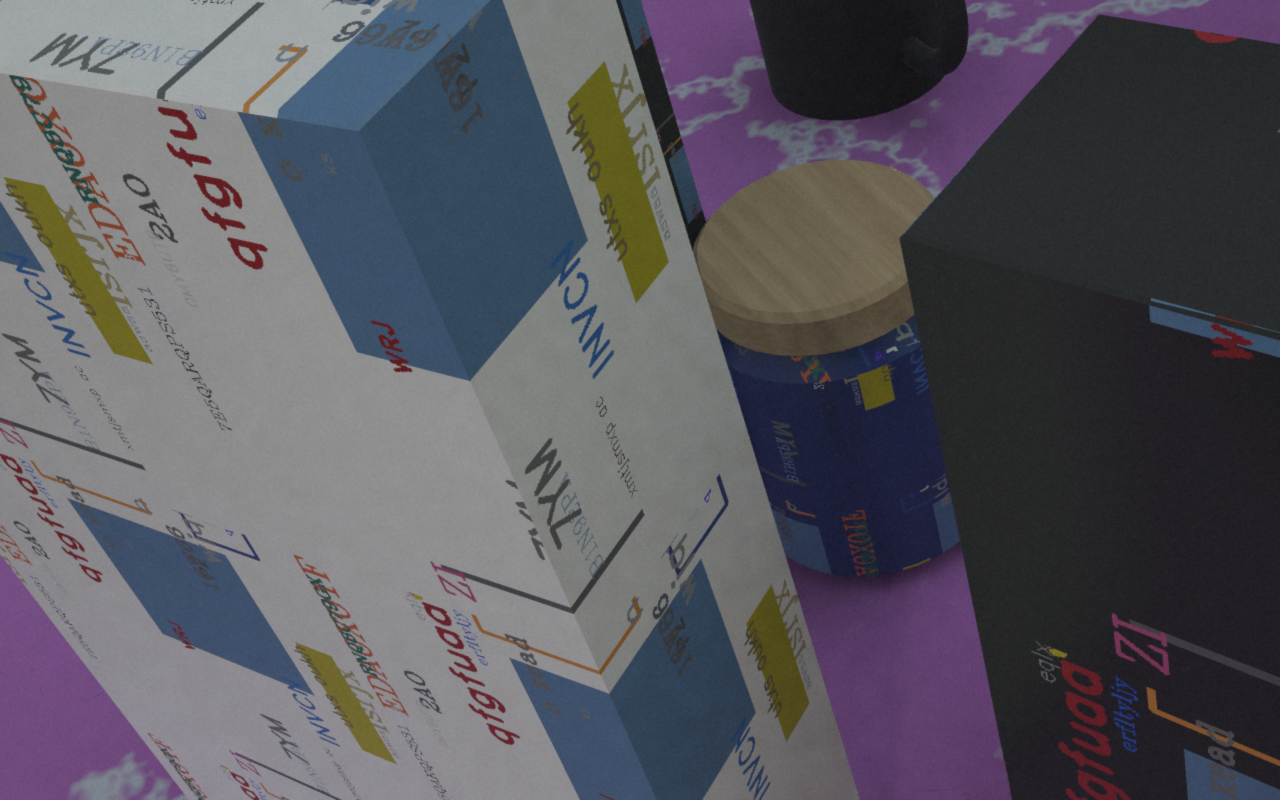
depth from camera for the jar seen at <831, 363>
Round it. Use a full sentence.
The z-distance from the camera to the jar seen at <831, 363> is 44 cm.
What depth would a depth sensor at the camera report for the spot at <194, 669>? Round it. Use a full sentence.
The camera is separated from the spot at <194, 669> by 40 cm.
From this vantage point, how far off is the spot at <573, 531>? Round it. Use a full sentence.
From where the picture was taken, the spot at <573, 531> is about 27 cm away.
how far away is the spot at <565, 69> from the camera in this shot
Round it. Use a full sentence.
The distance from the camera to the spot at <565, 69> comes out to 24 cm.
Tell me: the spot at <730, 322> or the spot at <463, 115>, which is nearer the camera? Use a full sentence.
Comparing how far the spot at <730, 322> and the spot at <463, 115> are from the camera, the nearer is the spot at <463, 115>.
